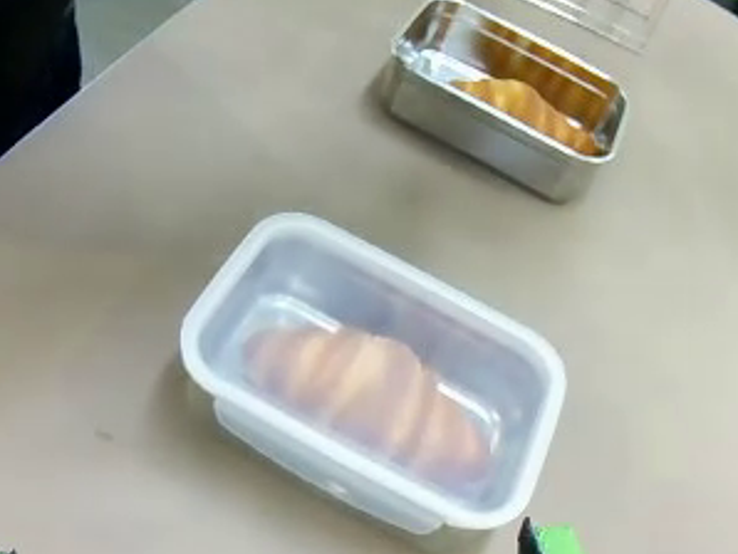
The container at pixel (298, 273): how wide?
Side to side, the width of the container at pixel (298, 273) is about 5.2 inches.
What's the real length of the container at pixel (298, 273), longest dimension?
End to end, the container at pixel (298, 273) spans about 7.7 inches.
